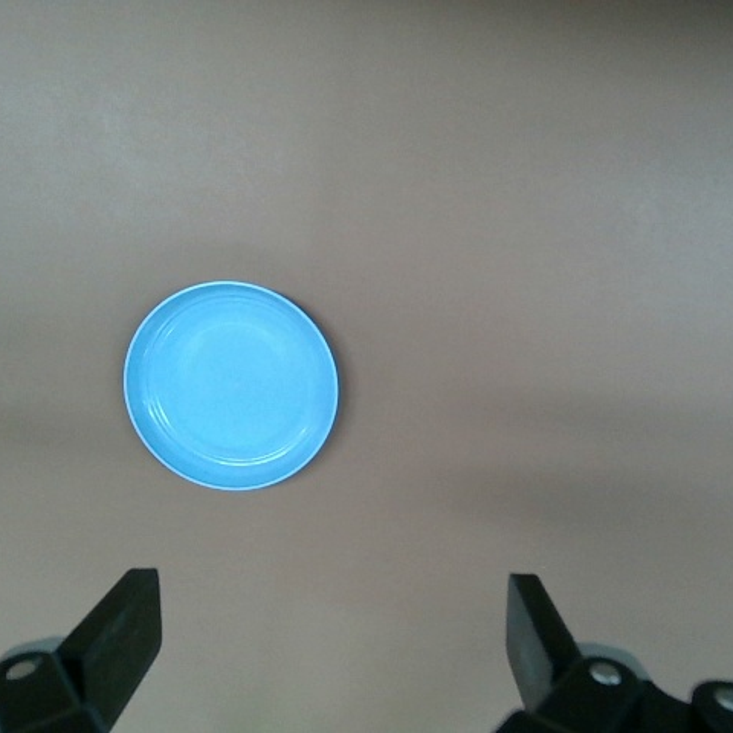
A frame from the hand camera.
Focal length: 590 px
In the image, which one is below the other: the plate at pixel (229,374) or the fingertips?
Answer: the fingertips
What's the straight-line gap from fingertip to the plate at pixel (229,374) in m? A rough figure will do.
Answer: roughly 0.42 metres
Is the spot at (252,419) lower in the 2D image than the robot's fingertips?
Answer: no
